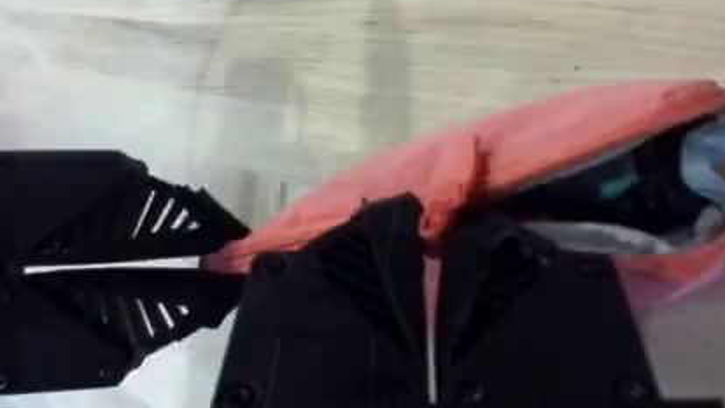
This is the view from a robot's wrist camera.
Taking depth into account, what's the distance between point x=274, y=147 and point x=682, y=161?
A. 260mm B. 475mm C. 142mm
A
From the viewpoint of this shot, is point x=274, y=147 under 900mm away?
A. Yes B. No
A
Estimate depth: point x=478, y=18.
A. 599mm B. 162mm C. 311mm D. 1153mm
C
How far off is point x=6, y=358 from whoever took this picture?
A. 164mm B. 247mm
B
